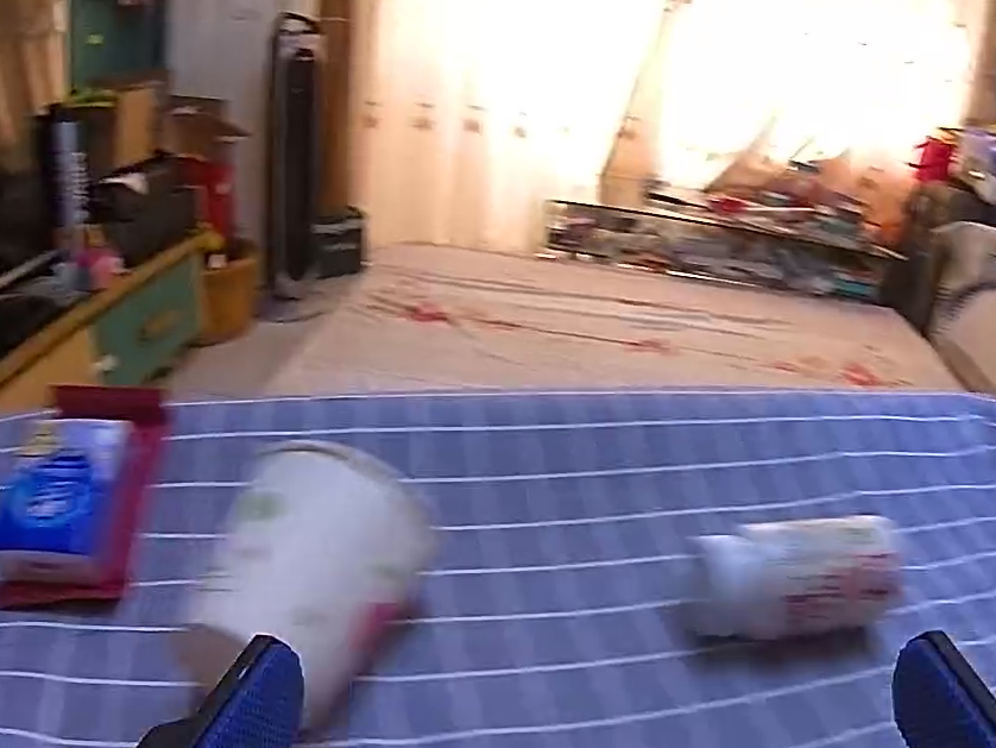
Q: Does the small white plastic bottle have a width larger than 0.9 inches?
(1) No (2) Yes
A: 2
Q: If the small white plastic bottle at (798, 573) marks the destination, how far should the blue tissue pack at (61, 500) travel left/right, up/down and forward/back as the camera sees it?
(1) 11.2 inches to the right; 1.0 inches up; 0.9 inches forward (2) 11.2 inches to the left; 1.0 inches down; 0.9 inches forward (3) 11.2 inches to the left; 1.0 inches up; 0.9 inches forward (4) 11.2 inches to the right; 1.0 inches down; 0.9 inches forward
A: 4
